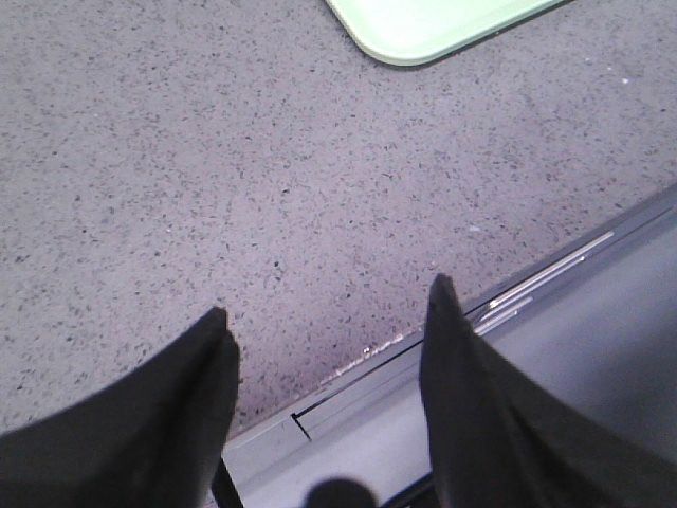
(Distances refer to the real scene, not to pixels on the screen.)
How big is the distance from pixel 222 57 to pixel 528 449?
0.289 meters

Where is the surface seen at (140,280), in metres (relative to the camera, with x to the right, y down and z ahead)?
(-0.098, 0.025, 0.255)

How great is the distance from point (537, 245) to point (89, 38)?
0.285 metres

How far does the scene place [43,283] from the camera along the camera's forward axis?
254 mm

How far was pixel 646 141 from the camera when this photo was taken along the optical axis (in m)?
0.291

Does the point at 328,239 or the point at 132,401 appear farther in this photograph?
the point at 328,239

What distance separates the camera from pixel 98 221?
0.879ft

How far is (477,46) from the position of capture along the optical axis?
31.7 centimetres

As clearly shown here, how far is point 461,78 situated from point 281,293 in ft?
0.543

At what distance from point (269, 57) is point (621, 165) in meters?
0.209

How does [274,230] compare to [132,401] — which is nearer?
[132,401]

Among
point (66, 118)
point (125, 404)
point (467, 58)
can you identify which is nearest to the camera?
point (125, 404)

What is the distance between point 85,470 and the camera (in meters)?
0.062

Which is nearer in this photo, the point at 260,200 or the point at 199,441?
the point at 199,441

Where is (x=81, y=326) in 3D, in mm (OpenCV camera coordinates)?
(-121, 45, 246)

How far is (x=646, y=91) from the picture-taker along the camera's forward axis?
1.000ft

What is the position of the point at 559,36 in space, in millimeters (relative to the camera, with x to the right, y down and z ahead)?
(135, -119, 321)

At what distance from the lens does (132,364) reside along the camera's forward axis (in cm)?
23.9

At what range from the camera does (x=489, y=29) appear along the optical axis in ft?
1.023

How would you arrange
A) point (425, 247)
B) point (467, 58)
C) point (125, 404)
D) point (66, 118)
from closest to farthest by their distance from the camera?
point (125, 404)
point (425, 247)
point (66, 118)
point (467, 58)

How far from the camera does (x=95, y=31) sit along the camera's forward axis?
1.044ft

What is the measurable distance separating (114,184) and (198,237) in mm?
56

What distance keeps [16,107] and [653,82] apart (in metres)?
0.368
